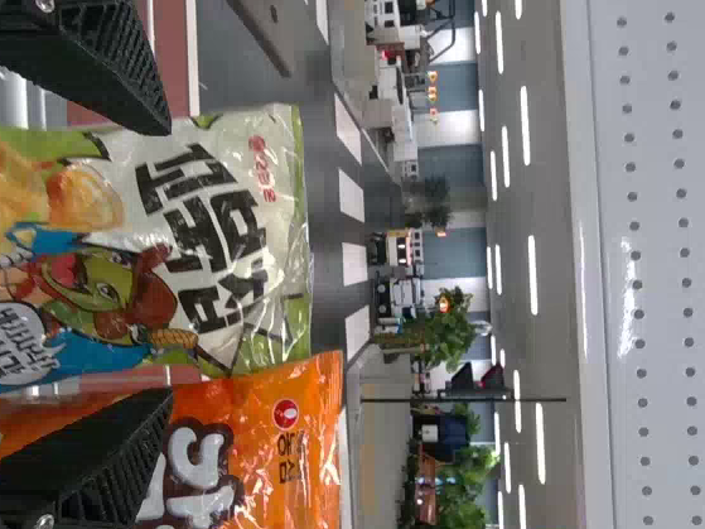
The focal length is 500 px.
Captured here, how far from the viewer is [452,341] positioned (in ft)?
22.853

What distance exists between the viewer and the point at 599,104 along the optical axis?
267 mm

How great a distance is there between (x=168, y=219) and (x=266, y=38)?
1.274 metres

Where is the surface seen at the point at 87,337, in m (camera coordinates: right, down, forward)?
(-0.134, 0.037, 0.256)

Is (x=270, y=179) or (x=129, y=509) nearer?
(x=129, y=509)

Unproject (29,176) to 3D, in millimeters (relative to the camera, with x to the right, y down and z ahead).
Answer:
(-153, -42, 239)

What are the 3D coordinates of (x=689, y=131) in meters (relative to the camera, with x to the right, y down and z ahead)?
(0.182, -0.072, 0.260)

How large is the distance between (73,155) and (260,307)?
122mm

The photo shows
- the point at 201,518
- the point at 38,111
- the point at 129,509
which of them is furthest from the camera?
the point at 38,111

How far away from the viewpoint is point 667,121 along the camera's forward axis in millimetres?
261

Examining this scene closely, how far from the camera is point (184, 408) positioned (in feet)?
0.842

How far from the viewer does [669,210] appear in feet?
0.858

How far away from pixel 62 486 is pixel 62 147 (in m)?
0.210

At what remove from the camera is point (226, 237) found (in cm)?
26.2

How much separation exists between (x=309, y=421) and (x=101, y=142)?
0.185 meters

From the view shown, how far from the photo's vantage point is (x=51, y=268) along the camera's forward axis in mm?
235

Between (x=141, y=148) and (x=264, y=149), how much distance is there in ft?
0.217

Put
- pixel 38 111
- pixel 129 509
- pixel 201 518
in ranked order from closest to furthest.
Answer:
pixel 129 509 → pixel 201 518 → pixel 38 111

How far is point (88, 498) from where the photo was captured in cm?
10.7

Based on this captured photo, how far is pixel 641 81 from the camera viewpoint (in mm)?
263

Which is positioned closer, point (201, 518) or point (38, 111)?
point (201, 518)
